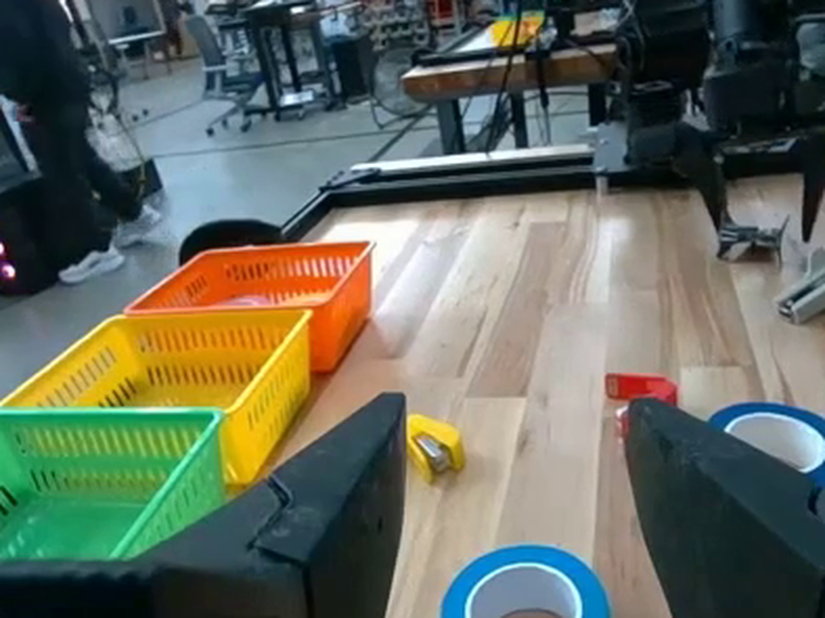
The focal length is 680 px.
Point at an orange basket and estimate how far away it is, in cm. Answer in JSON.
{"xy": [296, 275], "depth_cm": 54.0}
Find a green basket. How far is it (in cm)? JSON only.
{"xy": [68, 482], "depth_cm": 36.9}
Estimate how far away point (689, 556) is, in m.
0.083
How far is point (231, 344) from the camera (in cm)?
44.6
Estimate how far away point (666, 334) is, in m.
0.446
